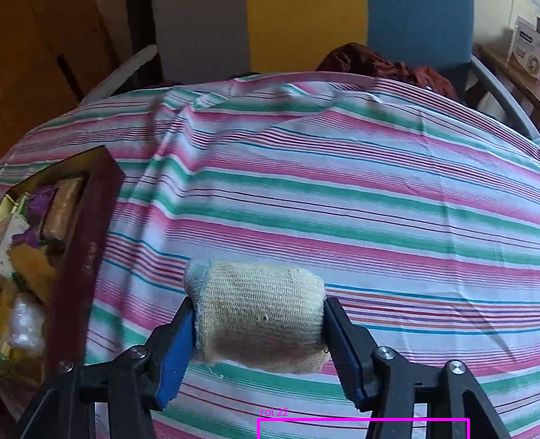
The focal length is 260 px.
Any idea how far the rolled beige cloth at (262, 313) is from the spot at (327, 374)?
10.2 cm
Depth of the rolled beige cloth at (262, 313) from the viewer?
10.4 cm
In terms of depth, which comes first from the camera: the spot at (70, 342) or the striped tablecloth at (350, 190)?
The spot at (70, 342)
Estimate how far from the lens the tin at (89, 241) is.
21.0 cm
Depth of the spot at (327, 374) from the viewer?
16.1 cm
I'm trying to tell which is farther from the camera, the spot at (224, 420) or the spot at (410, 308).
The spot at (410, 308)
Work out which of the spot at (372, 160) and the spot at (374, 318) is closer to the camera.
The spot at (374, 318)
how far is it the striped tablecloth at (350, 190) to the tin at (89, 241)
26.8 cm
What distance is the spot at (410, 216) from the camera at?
23.3 cm
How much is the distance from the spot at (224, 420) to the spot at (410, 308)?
16.9 cm
